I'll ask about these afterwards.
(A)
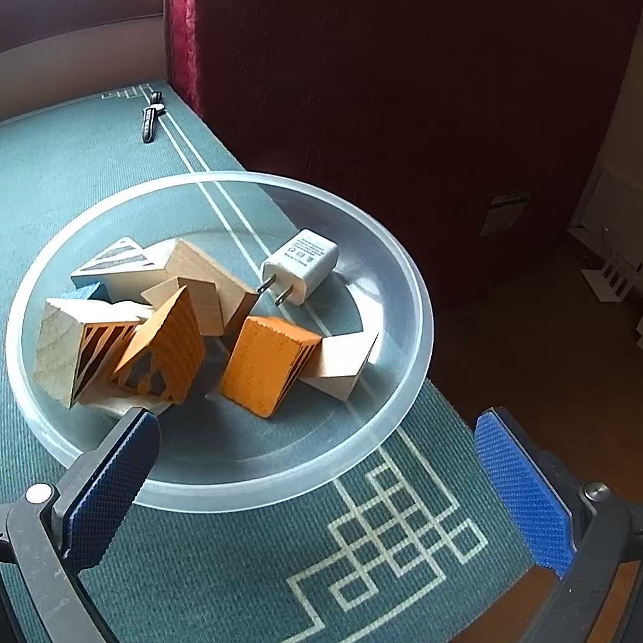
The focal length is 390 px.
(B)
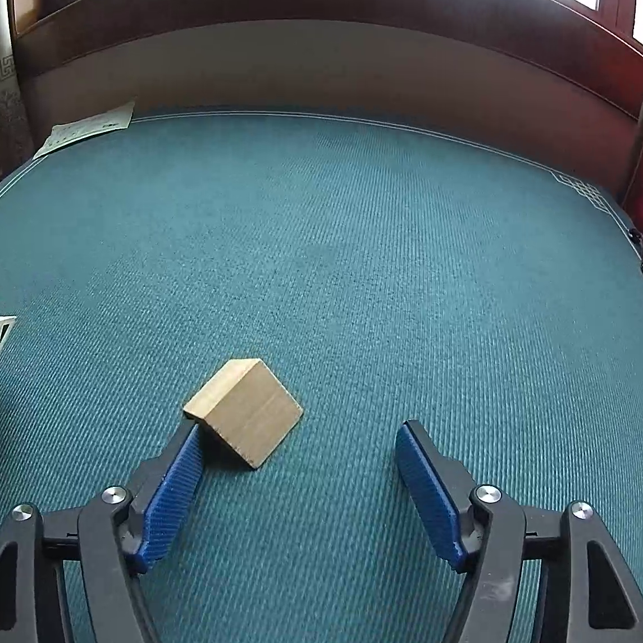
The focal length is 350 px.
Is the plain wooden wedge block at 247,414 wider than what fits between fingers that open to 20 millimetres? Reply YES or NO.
YES
